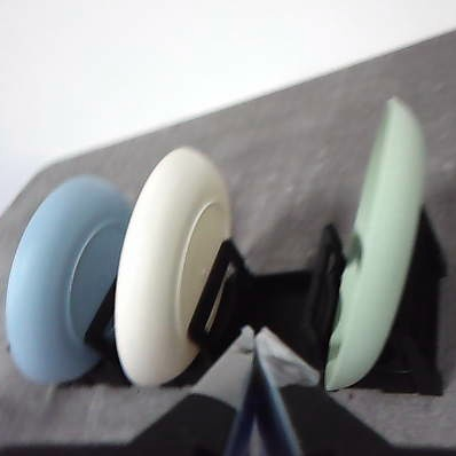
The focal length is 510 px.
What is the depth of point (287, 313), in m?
0.476
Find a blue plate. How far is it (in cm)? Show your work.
Location: (54, 276)
Edge pixels: (40, 382), (85, 175)
Size in the image = sqrt((85 - 40)**2 + (382 - 175)**2) = 212 px
Real size ~ 18.8 cm
Depth = focal length * real size / size in the image = 510 * 18.8 / 212 = 45.2 cm
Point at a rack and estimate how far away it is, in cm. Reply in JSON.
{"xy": [414, 317], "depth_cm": 32.5}
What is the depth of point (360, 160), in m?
0.585
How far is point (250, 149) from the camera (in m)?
0.721
